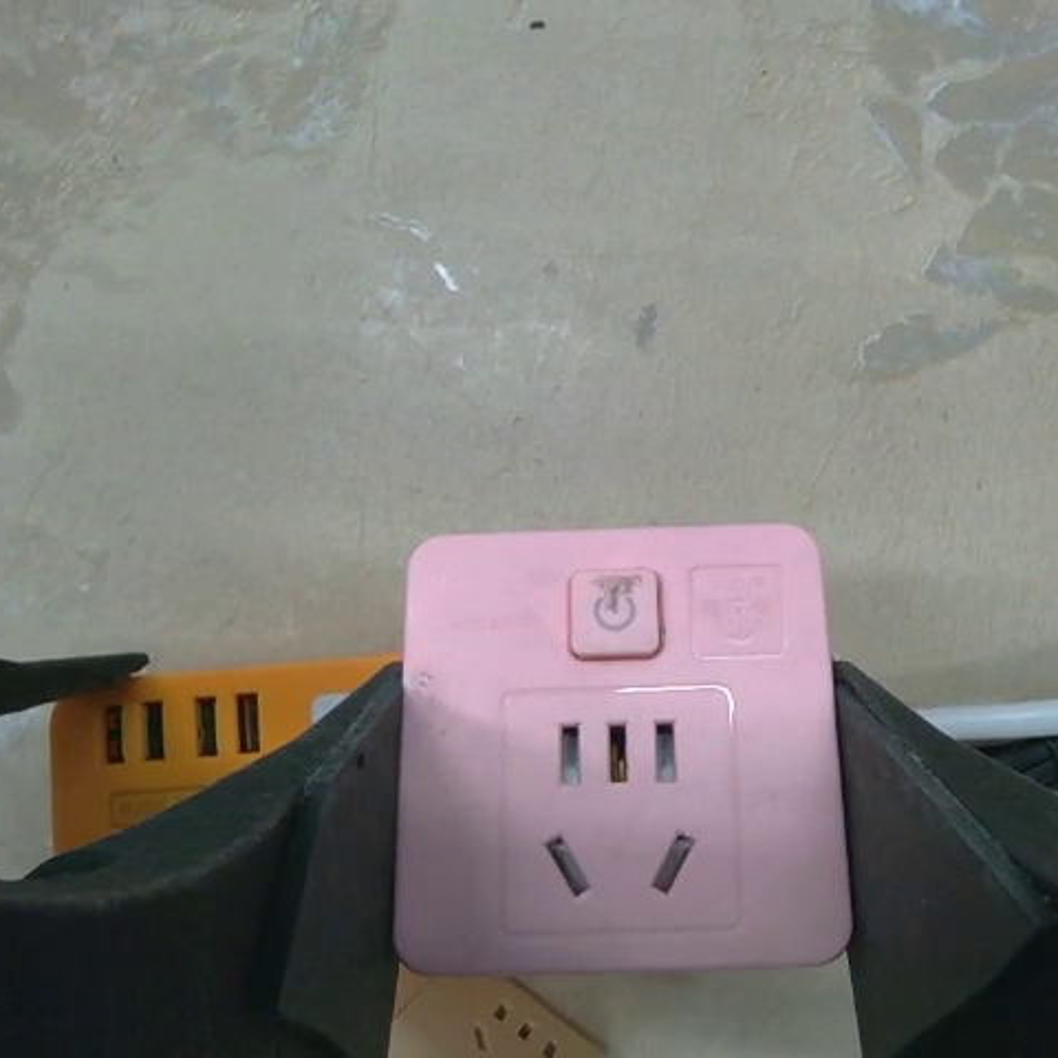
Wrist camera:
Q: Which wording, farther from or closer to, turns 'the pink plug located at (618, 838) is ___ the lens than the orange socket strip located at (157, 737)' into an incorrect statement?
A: Farther from.
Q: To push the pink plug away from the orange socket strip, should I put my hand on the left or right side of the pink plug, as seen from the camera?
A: Left.
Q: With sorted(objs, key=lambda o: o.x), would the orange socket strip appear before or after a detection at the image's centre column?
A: Before.
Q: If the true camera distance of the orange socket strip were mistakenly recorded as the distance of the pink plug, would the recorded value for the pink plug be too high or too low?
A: Too high.
